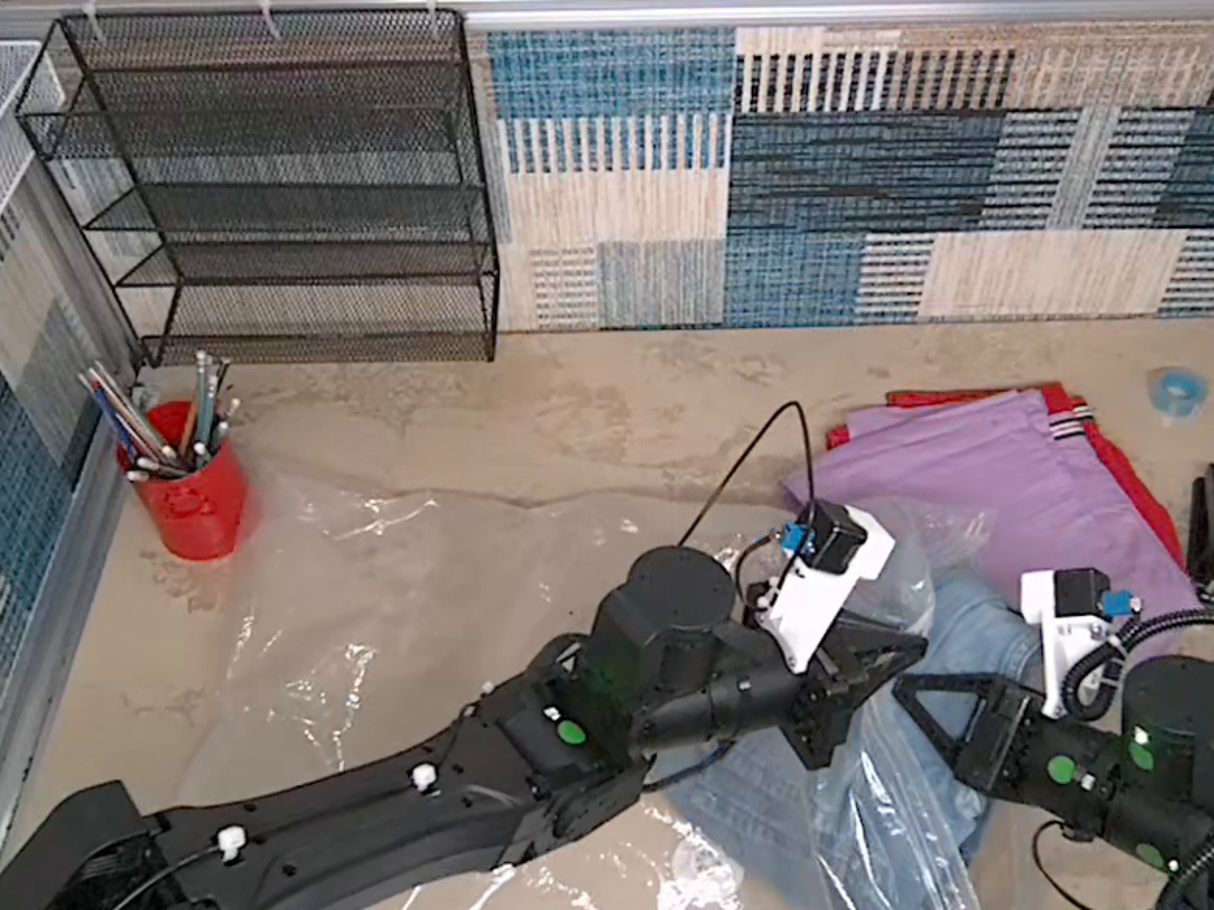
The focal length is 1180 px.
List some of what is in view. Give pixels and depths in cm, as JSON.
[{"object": "red folded trousers", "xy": [1062, 406], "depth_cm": 110.5}, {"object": "black wire mesh shelf", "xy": [271, 184], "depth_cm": 111.8}]
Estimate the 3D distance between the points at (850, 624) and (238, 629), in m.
0.542
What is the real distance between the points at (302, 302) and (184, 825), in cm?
82.8
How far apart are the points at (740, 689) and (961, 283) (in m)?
0.713
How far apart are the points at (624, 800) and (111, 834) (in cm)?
25.7
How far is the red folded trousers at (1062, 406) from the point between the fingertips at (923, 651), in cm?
46.5
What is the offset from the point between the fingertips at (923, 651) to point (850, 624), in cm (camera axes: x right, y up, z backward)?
-5.1, 2.1, 3.1
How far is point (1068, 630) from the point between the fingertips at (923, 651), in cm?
8.7
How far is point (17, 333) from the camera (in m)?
1.072
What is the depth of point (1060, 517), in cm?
101.4
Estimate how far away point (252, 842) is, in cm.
47.9
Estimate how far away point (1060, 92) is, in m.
1.066
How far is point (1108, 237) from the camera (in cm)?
119.3
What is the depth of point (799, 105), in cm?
107.1
